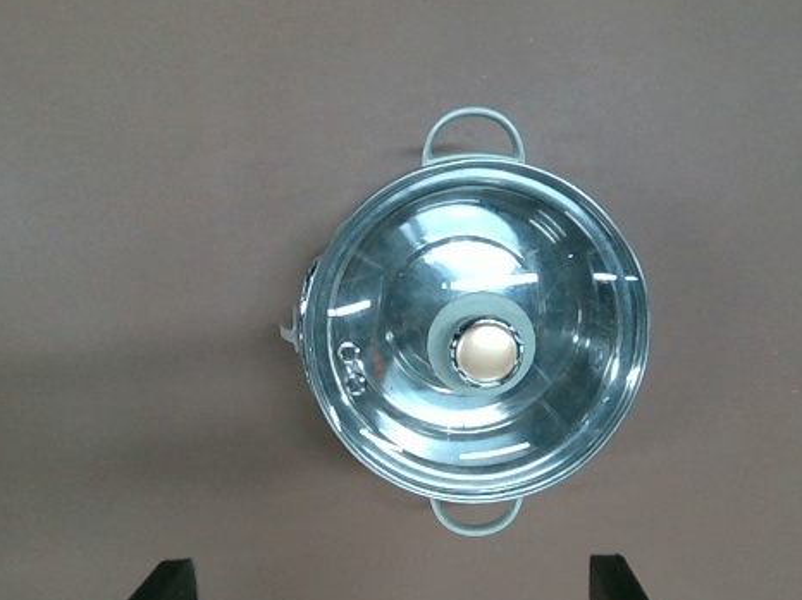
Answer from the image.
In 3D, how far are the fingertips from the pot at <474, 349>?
Approx. 9.8 inches
